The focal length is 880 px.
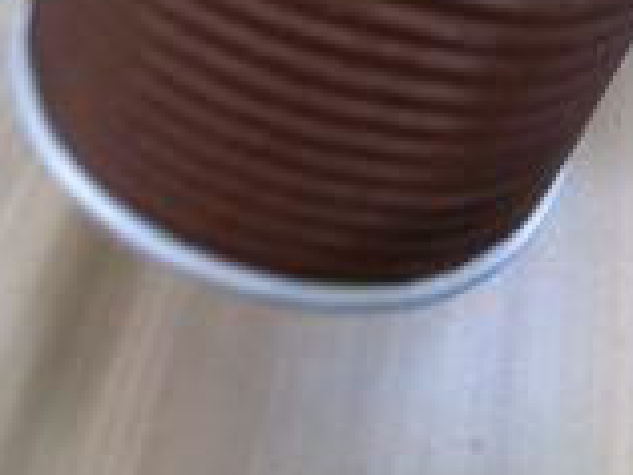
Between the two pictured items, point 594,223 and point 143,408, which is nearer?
point 143,408

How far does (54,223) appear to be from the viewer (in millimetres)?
185

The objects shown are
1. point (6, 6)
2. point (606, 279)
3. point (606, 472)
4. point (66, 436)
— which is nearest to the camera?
point (66, 436)

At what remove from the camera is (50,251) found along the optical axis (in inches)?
7.18

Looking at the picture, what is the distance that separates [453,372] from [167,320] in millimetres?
70

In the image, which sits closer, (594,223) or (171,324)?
(171,324)

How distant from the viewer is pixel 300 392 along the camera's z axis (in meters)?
0.195

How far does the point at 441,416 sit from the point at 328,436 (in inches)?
1.14

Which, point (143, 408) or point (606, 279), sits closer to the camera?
point (143, 408)

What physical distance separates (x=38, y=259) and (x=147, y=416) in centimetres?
4.0

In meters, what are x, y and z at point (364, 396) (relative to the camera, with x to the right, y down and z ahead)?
(0.010, 0.035, 0.201)

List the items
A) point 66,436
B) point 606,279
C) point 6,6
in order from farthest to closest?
point 606,279
point 6,6
point 66,436

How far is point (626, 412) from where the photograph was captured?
0.228 metres

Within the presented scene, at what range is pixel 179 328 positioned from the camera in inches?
7.41

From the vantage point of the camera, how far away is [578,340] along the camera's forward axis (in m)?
0.230

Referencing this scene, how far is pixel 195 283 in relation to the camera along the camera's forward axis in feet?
0.634

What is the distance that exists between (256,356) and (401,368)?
1.40 inches

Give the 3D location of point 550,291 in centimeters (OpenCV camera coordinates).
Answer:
(6.0, 1.4, 23.2)

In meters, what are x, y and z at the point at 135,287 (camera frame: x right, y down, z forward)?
(-0.039, 0.011, 0.188)

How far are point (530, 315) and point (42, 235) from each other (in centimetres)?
12.2

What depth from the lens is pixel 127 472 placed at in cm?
17.4

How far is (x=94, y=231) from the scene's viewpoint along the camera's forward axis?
0.617 ft
